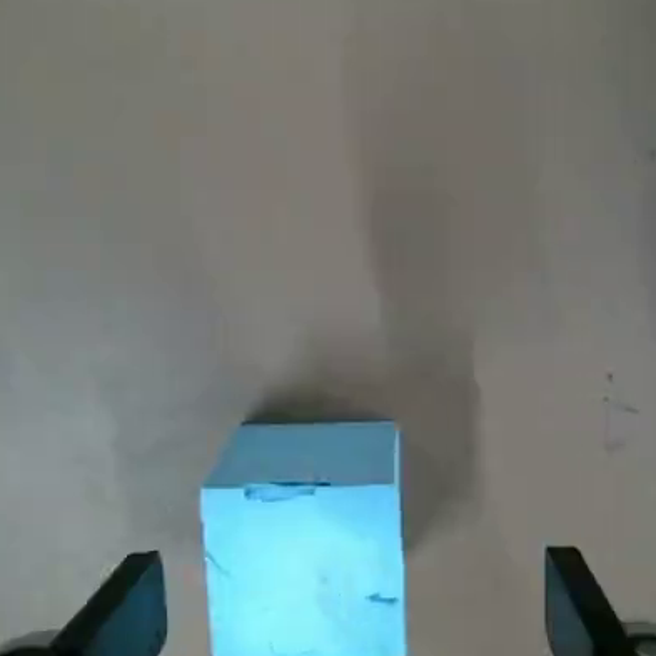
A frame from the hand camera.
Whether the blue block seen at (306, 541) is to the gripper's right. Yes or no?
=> No
